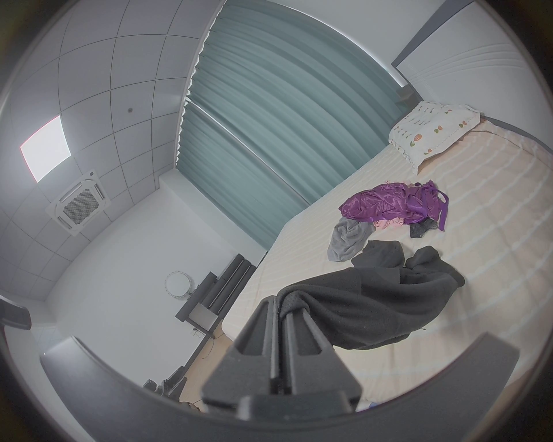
Q1. Could you estimate how far the point at (195, 113) is from the camera?
A1. 1.82 metres

Q2. Is the point at (309, 163) nearer the camera than the point at (248, 213), or is it the reverse?
A2. the point at (309, 163)

Q3. Of the point at (372, 104) and the point at (282, 155), which sits deeper in the scene?
A3. the point at (282, 155)

Q4. Which lies at the greater depth: the point at (282, 266) or the point at (240, 158)?
A4. the point at (240, 158)

